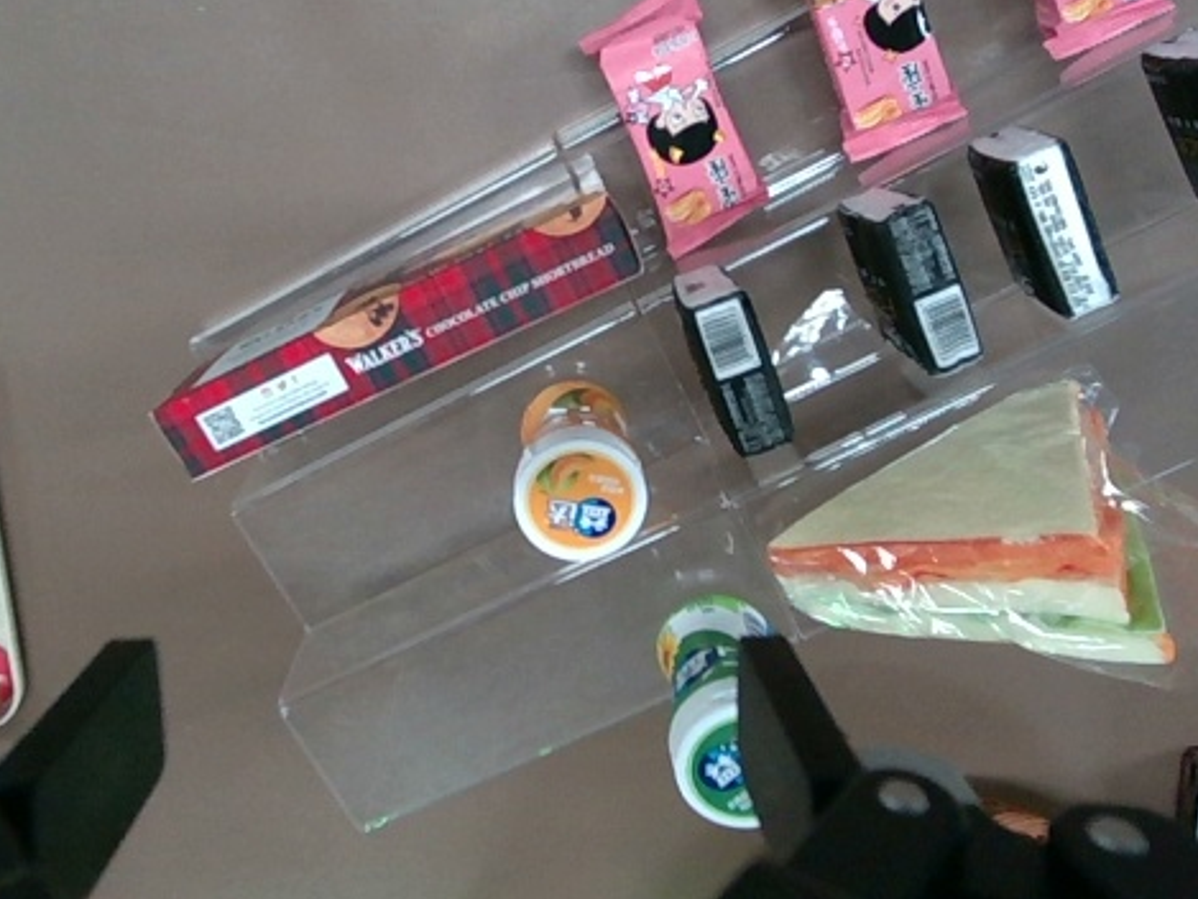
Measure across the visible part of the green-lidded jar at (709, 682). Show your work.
True size ≈ 9.1 cm
Endpoints: (703, 819), (714, 597)
Size in the image = √((714 − 703)² + (819 − 597)²) = 222 px
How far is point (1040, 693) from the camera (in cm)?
61.2
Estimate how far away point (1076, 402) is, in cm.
39.1
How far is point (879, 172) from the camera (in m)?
0.483
